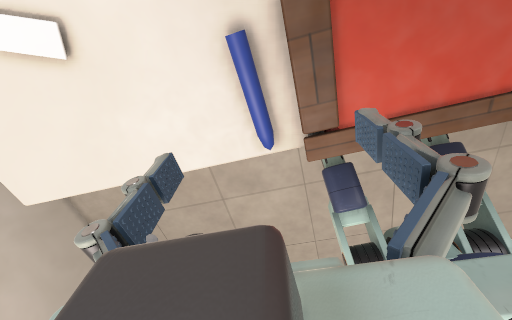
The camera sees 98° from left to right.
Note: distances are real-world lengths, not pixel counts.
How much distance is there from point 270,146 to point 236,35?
0.146m

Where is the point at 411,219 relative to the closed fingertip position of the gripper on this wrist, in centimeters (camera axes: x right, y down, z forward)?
(4.6, 3.0, -10.0)

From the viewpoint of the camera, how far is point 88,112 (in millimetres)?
319

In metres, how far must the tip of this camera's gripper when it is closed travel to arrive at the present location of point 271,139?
0.146

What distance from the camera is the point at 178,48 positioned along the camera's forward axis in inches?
10.80

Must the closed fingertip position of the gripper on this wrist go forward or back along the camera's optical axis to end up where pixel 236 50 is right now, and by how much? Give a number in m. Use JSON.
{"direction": "forward", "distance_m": 0.081}

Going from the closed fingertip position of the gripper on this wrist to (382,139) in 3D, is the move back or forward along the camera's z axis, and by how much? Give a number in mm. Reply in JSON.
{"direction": "back", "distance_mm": 42}

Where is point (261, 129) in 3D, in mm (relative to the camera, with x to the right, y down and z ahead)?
(7, -41, 304)

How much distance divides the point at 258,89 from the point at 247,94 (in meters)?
0.015

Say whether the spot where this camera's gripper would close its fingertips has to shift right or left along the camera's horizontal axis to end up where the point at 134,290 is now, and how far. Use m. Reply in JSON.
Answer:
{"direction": "left", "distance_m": 0.020}

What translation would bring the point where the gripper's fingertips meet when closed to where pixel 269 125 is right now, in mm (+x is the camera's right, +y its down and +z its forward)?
(14, -37, 133)

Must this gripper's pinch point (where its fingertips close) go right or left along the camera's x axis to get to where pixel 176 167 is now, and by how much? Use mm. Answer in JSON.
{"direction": "left", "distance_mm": 67}

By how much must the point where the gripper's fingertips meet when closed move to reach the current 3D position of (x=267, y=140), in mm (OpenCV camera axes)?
(12, -17, 142)

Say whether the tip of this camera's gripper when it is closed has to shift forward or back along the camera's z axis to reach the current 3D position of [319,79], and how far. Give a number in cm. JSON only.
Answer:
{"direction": "forward", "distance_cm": 9.8}

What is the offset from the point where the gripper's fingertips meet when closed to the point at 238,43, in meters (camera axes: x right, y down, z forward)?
(-0.024, -0.119, 0.077)

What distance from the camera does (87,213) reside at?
1456 millimetres

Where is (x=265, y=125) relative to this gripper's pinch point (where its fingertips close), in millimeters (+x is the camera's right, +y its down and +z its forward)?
(9, -36, 129)

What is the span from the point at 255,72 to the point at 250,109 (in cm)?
4.6

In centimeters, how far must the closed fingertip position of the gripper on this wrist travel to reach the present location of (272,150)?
17.2

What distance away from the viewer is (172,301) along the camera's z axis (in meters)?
0.026
